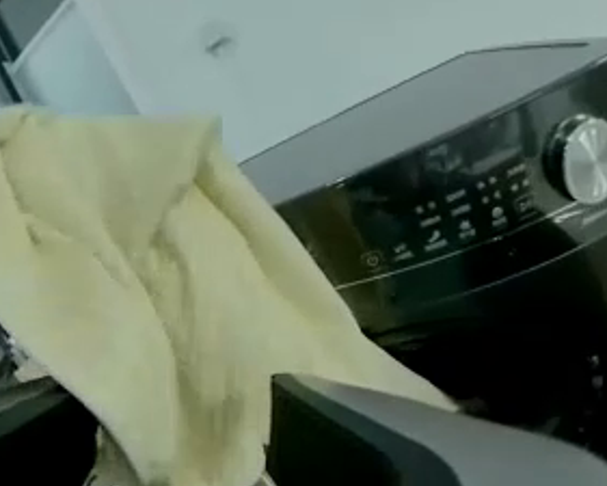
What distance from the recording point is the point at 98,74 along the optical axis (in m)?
1.235

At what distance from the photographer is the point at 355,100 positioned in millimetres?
919

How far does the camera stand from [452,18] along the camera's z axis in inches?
31.01

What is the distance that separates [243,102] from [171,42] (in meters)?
0.315

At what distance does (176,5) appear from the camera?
2.679 ft

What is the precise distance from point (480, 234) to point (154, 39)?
42.33 inches

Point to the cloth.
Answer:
(145, 279)

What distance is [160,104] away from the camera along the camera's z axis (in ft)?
3.211

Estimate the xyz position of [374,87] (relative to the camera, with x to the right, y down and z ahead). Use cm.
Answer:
(21.8, -42.4, 89.6)

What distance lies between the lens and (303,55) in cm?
87.3

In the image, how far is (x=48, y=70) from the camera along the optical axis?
1228 millimetres

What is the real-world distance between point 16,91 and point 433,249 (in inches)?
84.68

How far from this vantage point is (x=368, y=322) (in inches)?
13.06

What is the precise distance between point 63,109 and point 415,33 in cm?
167.0

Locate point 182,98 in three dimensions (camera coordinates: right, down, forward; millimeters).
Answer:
(-375, -485, 963)
